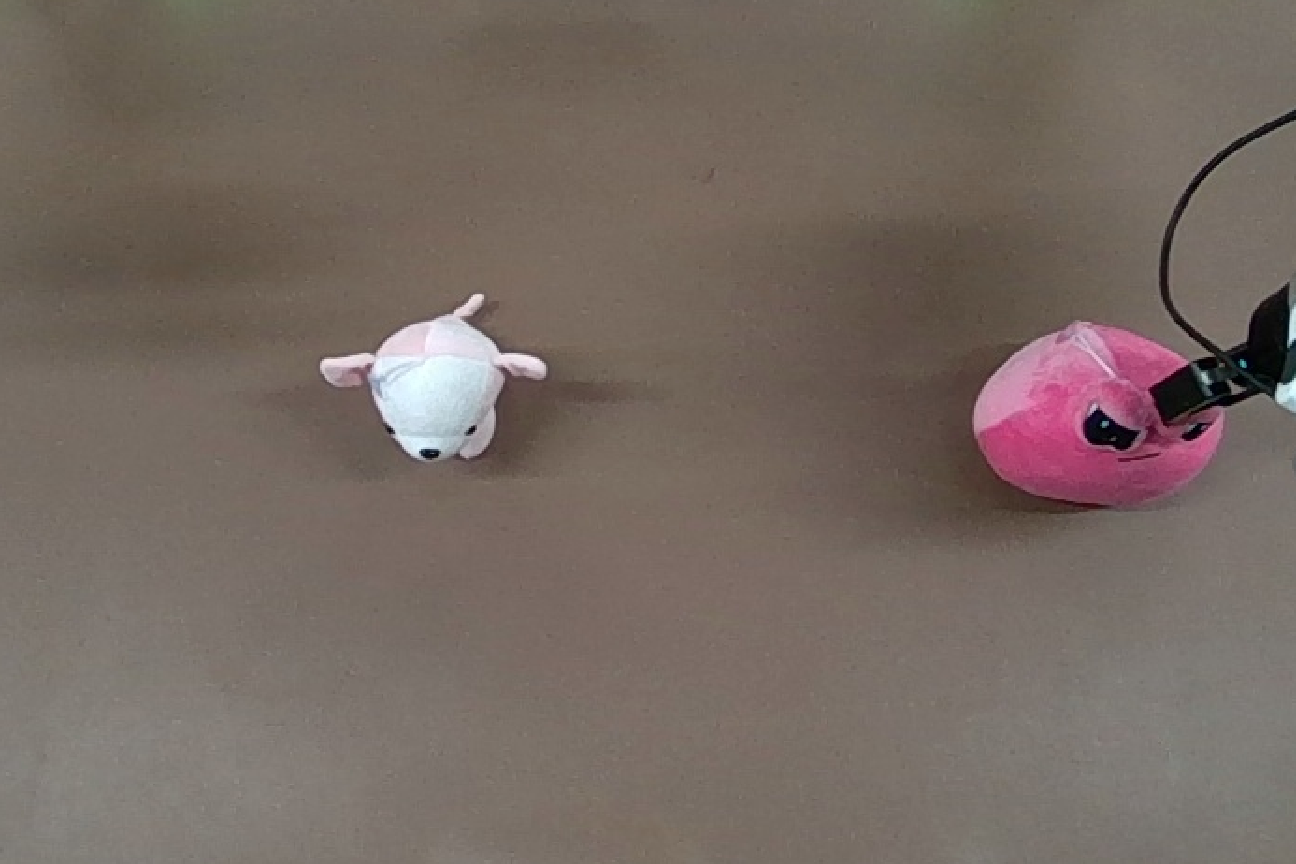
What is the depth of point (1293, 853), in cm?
97.3
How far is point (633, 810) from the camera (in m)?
0.992
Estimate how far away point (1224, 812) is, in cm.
98.8
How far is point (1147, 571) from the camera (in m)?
1.051
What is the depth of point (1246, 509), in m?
1.070
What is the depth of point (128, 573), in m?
1.070
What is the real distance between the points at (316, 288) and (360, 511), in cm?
21.9
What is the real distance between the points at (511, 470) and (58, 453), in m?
0.408
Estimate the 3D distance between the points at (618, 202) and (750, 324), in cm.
17.5
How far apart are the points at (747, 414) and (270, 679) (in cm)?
47.2
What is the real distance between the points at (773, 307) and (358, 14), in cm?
52.4
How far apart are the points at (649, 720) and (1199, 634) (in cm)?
46.7
